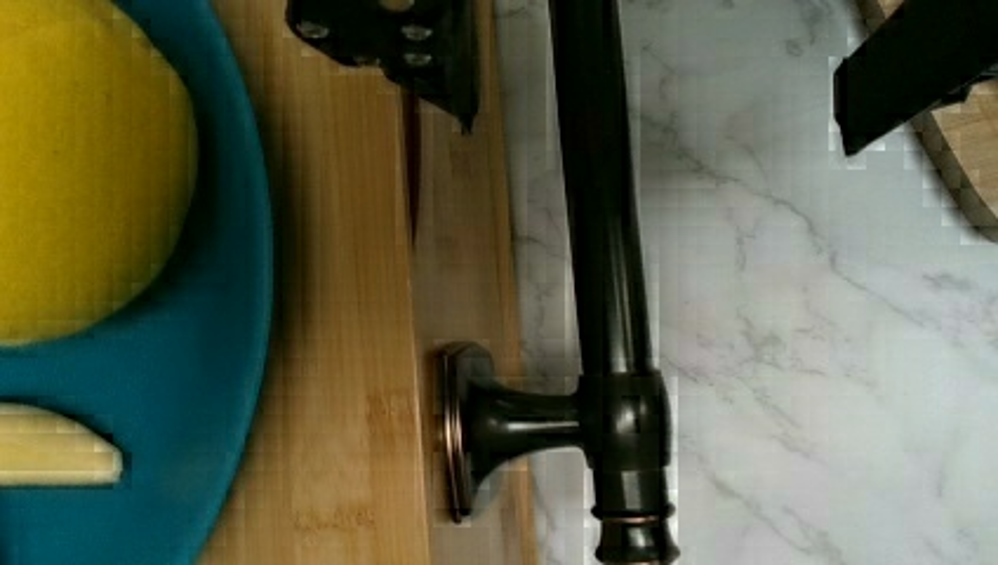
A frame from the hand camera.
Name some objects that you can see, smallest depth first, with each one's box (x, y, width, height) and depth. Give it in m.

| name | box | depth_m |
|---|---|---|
| yellow round fruit | [0, 0, 198, 344] | 0.144 |
| wooden board | [202, 0, 332, 565] | 0.187 |
| pale yellow stick | [0, 403, 122, 84] | 0.188 |
| blue plate | [0, 0, 273, 565] | 0.191 |
| black metal handle | [440, 0, 238, 563] | 0.209 |

